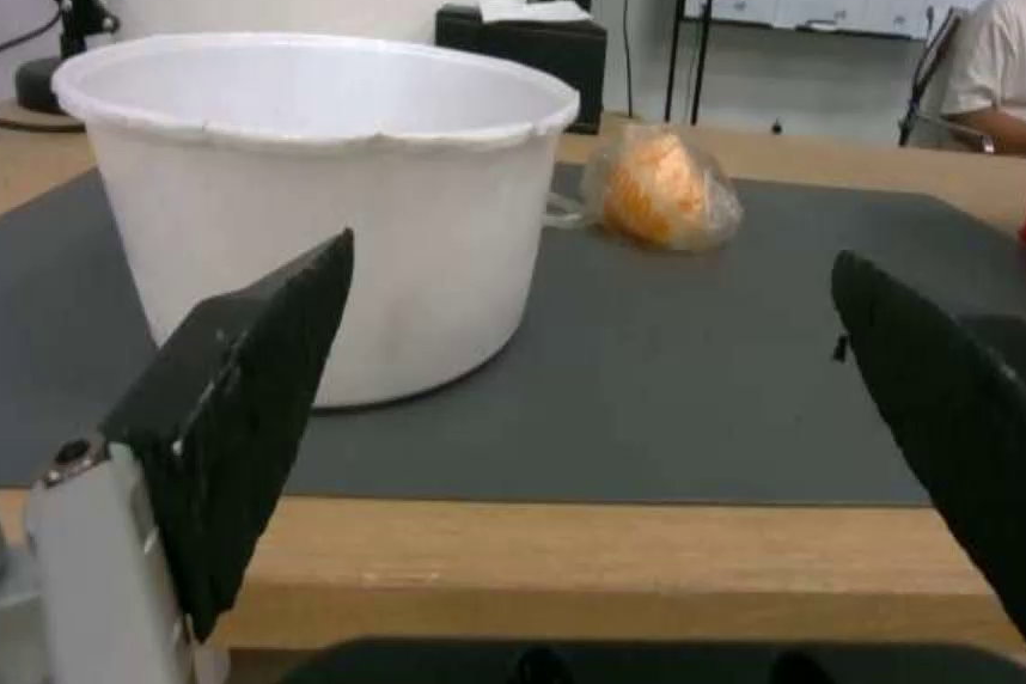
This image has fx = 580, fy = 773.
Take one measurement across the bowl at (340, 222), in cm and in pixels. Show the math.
Physical span ≈ 17.8 cm
Edges: (107, 200), (538, 242)
Span in the image = √((538 − 107)² + (242 − 200)²) = 433 px
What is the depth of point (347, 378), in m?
0.234
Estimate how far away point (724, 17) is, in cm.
277.4
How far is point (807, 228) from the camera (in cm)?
50.3
